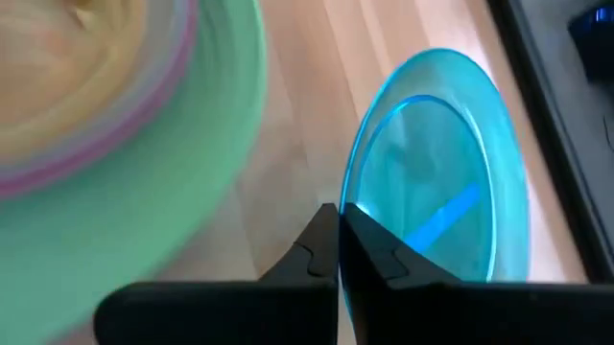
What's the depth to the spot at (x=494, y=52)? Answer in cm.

29.8 cm

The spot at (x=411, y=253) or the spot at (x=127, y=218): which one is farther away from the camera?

the spot at (x=127, y=218)

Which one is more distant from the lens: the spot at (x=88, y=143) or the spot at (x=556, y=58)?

the spot at (x=556, y=58)

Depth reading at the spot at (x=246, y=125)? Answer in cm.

14.3 cm

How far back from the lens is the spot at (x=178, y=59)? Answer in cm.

13.0 cm

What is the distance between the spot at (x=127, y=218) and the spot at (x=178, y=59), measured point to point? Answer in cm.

6.8 cm

